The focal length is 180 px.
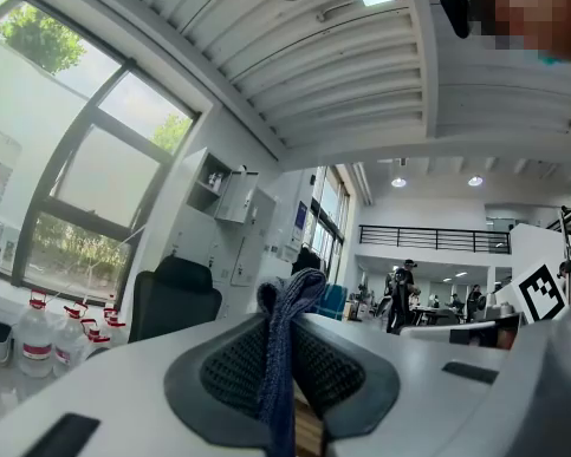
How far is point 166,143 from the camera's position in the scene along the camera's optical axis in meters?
1.570

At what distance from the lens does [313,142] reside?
2.392m

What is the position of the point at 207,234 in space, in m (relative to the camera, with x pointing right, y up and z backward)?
(-0.568, -0.044, -1.242)

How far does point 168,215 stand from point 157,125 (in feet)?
3.803

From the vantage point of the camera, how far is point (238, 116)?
6.270 ft

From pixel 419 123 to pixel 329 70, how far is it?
1148 mm

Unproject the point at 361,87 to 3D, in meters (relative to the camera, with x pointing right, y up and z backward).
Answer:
(0.775, 1.412, -1.468)

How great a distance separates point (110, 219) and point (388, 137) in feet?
9.810

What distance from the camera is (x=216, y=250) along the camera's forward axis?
1322mm

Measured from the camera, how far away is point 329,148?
87.09 inches

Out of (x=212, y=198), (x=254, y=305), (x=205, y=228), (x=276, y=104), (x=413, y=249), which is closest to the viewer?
(x=205, y=228)

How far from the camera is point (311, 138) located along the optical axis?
7.728ft

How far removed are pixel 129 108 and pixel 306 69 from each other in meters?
1.778

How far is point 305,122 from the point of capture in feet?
6.850

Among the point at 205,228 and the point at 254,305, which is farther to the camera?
the point at 254,305

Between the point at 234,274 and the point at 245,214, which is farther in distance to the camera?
the point at 234,274

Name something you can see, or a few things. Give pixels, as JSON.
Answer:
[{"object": "blue-grey cloth", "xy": [281, 364]}]

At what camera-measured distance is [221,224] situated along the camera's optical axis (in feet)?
4.427
